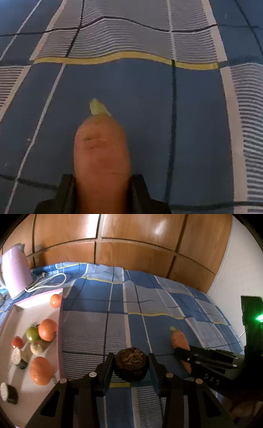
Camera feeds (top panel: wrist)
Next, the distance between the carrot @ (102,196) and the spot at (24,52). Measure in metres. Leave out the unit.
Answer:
0.174
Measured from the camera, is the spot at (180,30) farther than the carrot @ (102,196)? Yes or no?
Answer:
yes
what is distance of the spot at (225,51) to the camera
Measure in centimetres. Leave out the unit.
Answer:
18.4
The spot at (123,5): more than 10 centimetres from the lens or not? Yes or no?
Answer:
yes
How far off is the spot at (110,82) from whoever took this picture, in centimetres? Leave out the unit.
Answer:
18.1
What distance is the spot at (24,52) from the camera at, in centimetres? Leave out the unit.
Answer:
21.6
